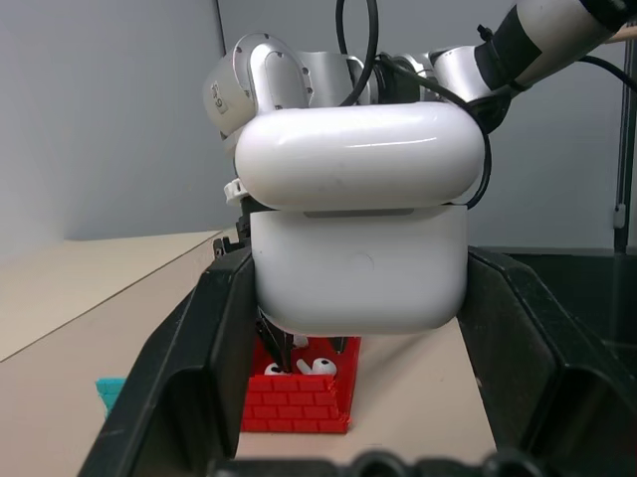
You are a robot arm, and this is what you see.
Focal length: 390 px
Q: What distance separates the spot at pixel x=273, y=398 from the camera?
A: That's 19.5 cm.
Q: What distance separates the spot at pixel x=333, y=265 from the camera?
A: That's 8.6 cm.
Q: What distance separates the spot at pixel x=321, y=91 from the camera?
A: That's 28.5 cm.
